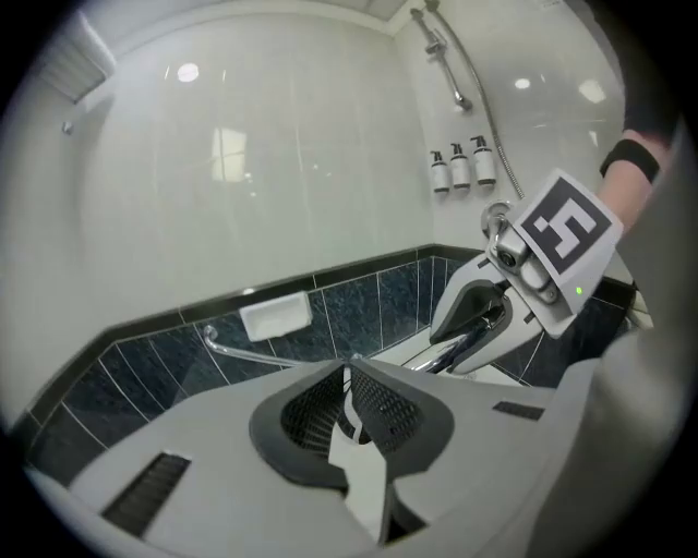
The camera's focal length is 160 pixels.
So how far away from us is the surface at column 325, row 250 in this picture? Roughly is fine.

about 55 centimetres

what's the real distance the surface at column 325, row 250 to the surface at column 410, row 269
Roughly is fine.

about 40 centimetres

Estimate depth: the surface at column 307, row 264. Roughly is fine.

about 53 centimetres

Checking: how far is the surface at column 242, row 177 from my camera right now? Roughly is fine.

about 39 centimetres

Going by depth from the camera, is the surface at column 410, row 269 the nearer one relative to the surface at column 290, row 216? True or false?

false

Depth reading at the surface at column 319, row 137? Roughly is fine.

about 44 centimetres

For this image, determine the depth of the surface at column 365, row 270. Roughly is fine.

about 62 centimetres

